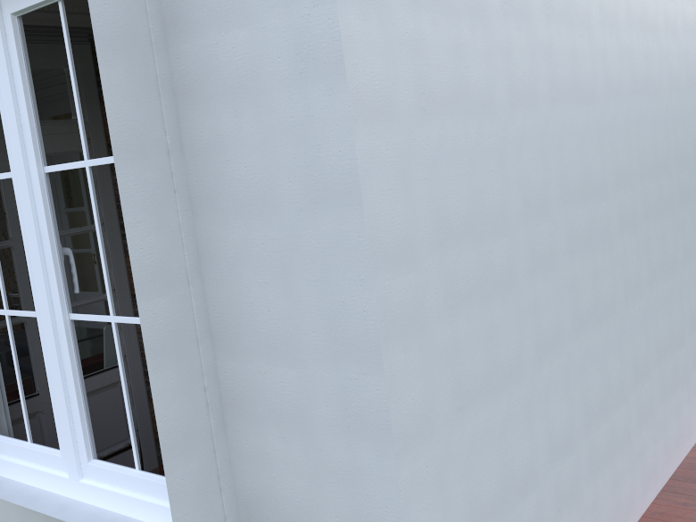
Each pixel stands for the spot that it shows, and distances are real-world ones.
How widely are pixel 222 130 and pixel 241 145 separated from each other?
0.29 ft

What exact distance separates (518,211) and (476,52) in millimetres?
593

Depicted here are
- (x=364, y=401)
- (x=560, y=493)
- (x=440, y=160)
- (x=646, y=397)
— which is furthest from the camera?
(x=646, y=397)

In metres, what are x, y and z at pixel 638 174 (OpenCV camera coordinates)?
(1.41, -0.42, 3.81)

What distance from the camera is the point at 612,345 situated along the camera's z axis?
3503 millimetres

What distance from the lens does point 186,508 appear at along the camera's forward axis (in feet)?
8.34

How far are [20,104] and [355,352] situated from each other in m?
1.58

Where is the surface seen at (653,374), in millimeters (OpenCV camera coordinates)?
(1516, 561, 3918)

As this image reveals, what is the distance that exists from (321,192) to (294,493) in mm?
981

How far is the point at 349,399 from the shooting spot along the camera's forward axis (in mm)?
2294

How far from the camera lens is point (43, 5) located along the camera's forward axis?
106 inches

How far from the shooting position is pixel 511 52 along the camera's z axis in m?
2.80

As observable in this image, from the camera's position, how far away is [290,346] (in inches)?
94.6

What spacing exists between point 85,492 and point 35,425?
1.70 metres

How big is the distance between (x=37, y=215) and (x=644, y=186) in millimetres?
2788

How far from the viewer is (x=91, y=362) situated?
15.9ft

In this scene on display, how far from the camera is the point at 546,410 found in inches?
117

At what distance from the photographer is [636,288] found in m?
3.76

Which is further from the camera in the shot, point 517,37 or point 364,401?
point 517,37

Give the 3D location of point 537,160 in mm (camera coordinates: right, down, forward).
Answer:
(714, -380, 2950)

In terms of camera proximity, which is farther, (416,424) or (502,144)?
(502,144)

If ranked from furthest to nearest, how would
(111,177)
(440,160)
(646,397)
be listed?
1. (111,177)
2. (646,397)
3. (440,160)

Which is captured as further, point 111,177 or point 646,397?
point 111,177
